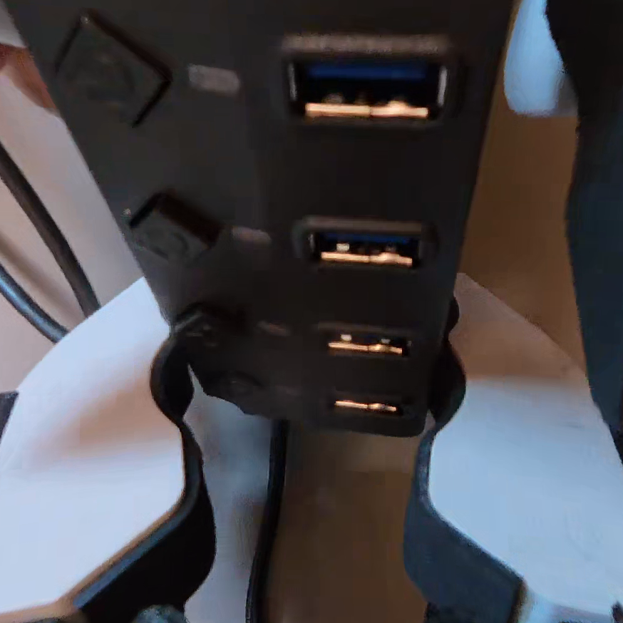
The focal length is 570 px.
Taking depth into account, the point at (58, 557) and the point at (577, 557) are 6 centimeters apart.
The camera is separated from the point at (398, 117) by 6 centimeters.
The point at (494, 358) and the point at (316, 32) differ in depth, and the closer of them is the point at (316, 32).
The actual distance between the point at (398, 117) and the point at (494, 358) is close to 5 centimeters.
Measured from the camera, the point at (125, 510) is 7 centimeters away.
